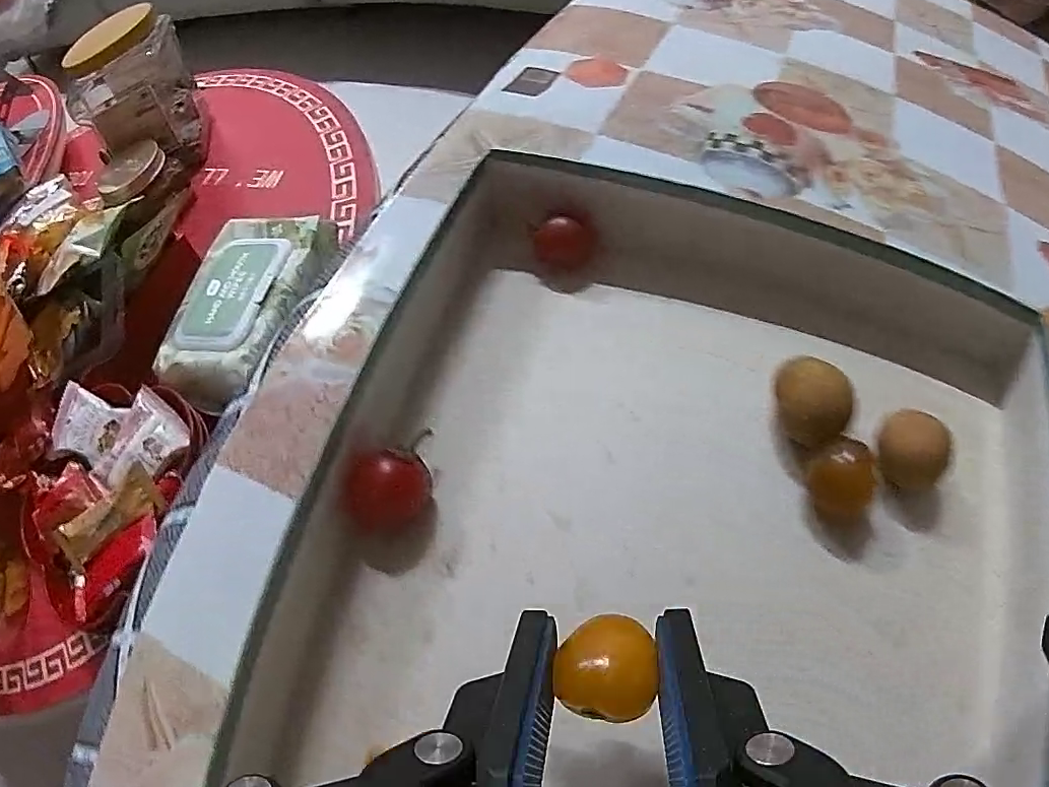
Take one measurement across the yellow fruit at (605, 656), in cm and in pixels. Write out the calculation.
True size ≈ 2.0 cm
Edges: (605, 614), (605, 720)
Size in the image = 720 - 614 = 106 px
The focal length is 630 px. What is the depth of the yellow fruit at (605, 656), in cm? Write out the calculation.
Depth = focal length * true size / size in the image = 630 * 2.0 / 106 = 11.9 cm
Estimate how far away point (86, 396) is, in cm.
33.1
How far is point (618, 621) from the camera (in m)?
0.118
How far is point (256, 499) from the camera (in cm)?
17.8
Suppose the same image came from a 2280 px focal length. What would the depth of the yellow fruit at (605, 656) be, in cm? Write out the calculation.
Depth = focal length * true size / size in the image = 2280 * 2.0 / 106 = 43.0 cm
